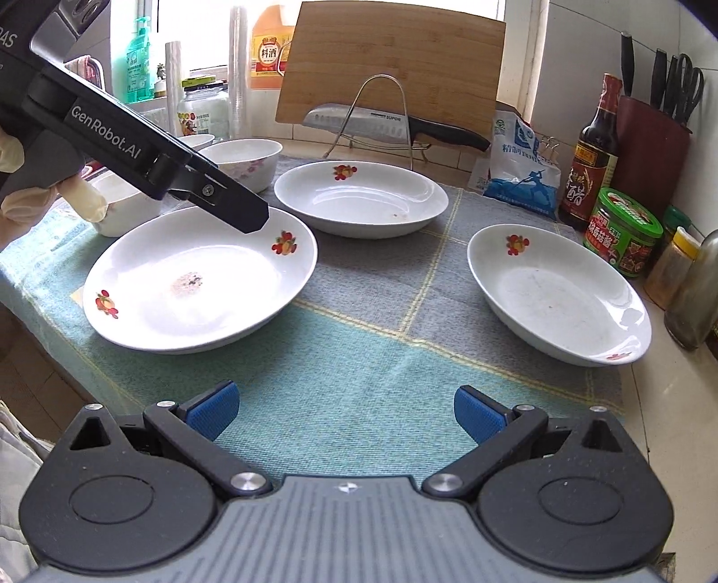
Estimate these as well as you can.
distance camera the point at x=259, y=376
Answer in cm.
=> 19.8 cm
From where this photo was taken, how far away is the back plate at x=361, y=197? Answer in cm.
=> 38.7 cm
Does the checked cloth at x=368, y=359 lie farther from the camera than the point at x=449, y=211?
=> no
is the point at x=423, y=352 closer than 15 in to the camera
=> yes
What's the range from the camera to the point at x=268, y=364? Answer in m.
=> 0.205 m
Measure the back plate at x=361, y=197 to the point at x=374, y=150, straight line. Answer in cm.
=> 24.6 cm
